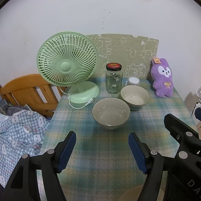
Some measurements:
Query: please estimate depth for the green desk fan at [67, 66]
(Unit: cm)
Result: Along the camera's viewing axis, the green desk fan at [67, 66] is 26.9 cm out.
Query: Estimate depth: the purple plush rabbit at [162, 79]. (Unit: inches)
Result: The distance between the lens and the purple plush rabbit at [162, 79] is 15.8 in.
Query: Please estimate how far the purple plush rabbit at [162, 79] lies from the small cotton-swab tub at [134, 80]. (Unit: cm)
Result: The 3D distance between the purple plush rabbit at [162, 79] and the small cotton-swab tub at [134, 80] comes to 16.0 cm.
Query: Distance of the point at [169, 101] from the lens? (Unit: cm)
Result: The estimated depth of the point at [169, 101] from the camera is 40.7 cm.
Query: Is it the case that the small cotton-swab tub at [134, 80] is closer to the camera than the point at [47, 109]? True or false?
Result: True
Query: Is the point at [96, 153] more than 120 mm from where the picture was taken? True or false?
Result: True
